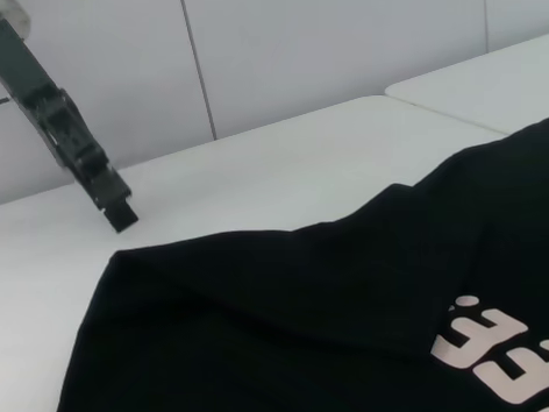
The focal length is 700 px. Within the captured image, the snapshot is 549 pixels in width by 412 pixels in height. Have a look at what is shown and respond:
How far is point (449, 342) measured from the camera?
38.7cm

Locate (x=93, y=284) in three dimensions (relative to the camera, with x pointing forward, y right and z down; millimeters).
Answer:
(546, -138, 60)

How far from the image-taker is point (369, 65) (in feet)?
2.915

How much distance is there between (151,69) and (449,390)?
54.7 cm

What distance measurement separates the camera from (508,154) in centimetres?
60.8

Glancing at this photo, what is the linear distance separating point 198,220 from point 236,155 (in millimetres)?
156

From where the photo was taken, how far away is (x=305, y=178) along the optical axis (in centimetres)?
65.9

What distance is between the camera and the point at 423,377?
1.197ft

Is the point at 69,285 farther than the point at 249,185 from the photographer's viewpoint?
No

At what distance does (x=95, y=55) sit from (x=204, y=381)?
1.554 ft

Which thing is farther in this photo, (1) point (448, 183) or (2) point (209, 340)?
(1) point (448, 183)

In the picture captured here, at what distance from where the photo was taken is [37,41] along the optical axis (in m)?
0.733

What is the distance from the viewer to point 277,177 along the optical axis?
2.217ft

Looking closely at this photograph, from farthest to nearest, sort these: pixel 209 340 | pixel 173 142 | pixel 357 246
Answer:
1. pixel 173 142
2. pixel 357 246
3. pixel 209 340

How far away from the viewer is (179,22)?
78.2 centimetres

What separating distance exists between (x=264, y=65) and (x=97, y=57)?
19.2 cm

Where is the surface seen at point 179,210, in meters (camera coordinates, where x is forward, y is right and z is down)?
(0.648, -0.087, 0.004)

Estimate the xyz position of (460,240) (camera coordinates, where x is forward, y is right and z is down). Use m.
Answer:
(0.486, 0.129, 0.024)

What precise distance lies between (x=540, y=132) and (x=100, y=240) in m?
0.408

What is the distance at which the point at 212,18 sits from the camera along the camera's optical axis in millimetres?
793

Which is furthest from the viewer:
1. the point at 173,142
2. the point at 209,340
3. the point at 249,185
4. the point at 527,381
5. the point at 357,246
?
the point at 173,142

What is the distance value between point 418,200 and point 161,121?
14.40 inches

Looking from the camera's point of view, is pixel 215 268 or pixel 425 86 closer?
pixel 215 268
